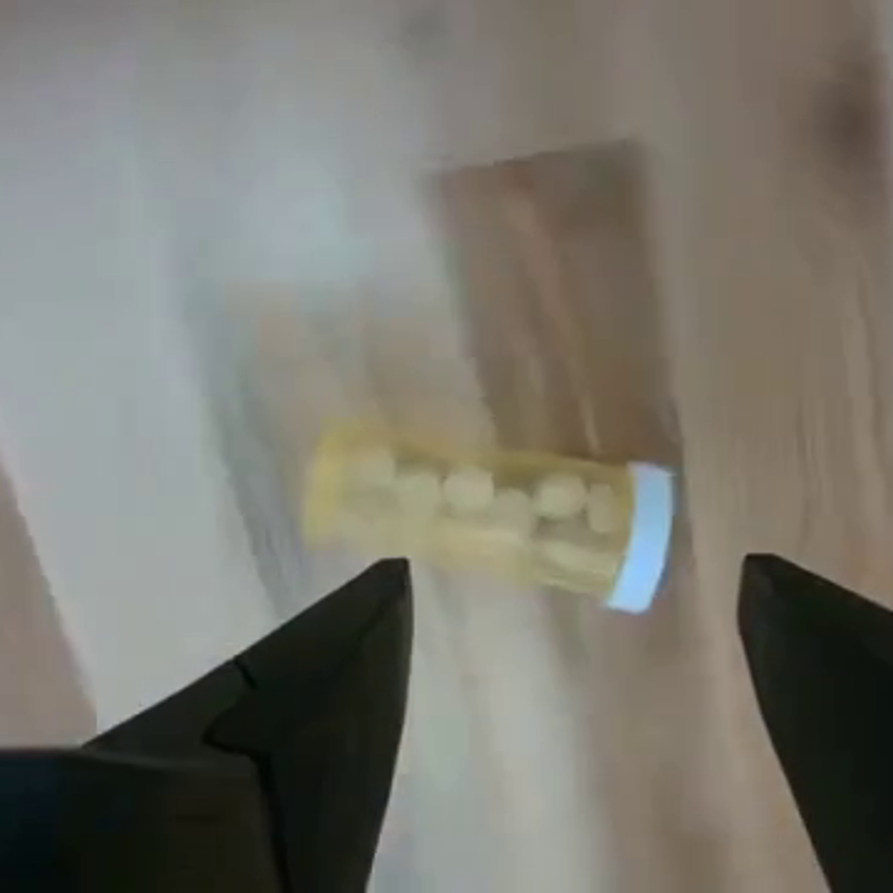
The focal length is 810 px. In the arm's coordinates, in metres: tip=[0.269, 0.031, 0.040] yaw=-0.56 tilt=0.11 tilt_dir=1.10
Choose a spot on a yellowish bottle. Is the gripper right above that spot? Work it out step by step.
Yellowish bottle: at (546, 519)
Going straight down, the gripper lands at: (557, 493)
Offset right in the picture ≈ -0.002 m
Offset up in the picture ≈ -0.005 m
Picture right, in the arm's axes = (cos(yaw), sin(yaw)) = (cos(-0.56), sin(-0.56)) = (0.847, -0.531)
Picture up, in the arm's axes = (-sin(yaw), cos(yaw)) = (0.531, 0.847)
Move = offset right * picture right + offset up * picture up = -0.002 * (0.847, -0.531) + (-0.005) * (0.531, 0.847) = (-0.004, -0.003) m
Goal = tip + move = (0.269, 0.031) + (-0.004, -0.003) = (0.265, 0.028) m
Distance to move = sqrt((-0.004)^2 + (-0.003)^2) = 0.005 m
Lined up (within 0.02 m)? 0.005 < 0.02, so yes
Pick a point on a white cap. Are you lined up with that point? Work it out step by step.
White cap: at (646, 559)
Going straight down, the gripper lands at: (557, 493)
Offset right in the picture ≈ 0.017 m
Offset up in the picture ≈ -0.012 m
Picture right, in the arm's axes = (cos(yaw), sin(yaw)) = (cos(-0.56), sin(-0.56)) = (0.847, -0.531)
Picture up, in the arm's axes = (-sin(yaw), cos(yaw)) = (0.531, 0.847)
Move = offset right * picture right + offset up * picture up = 0.017 * (0.847, -0.531) + (-0.012) * (0.531, 0.847) = (0.008, -0.019) m
Goal = tip + move = (0.269, 0.031) + (0.008, -0.019) = (0.277, 0.012) m
Distance to move = sqrt(0.008^2 + (-0.019)^2) = 0.021 m
Lined up (within 0.02 m)? 0.021 >= 0.02, so no
